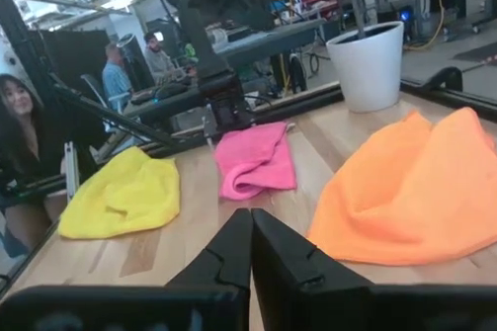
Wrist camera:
Against the orange towel located at (x=427, y=198), is the pink towel located at (x=264, y=162) positioned right or left in this shot?

Left.

Which is true of the pink towel located at (x=264, y=162) compared with the orange towel located at (x=427, y=198): it is farther from the camera, or it is closer to the camera?

Farther.

